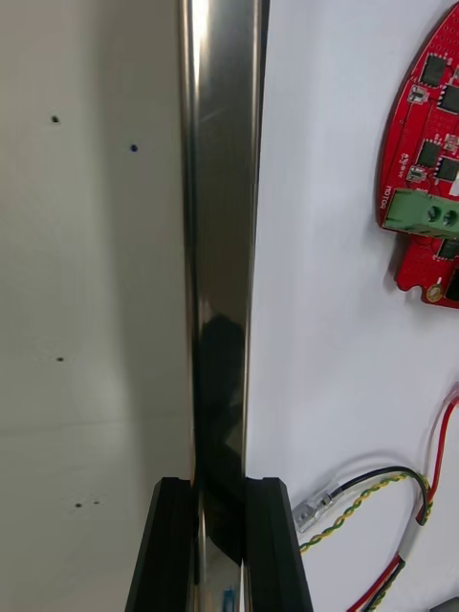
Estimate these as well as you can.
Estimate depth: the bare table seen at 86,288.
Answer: Its depth is about 10.5 centimeters.
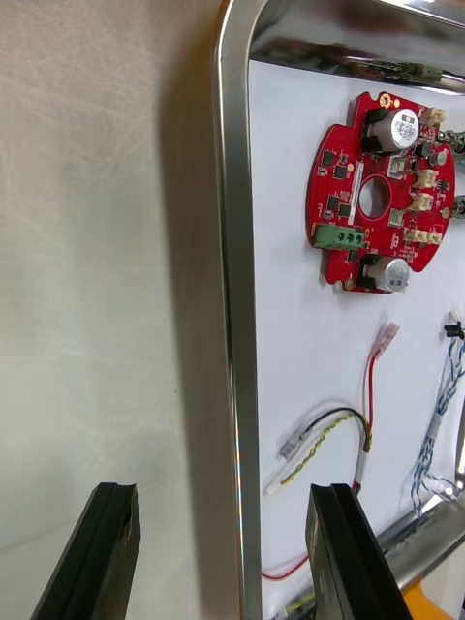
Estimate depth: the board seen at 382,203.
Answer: Its depth is about 19.7 centimeters.
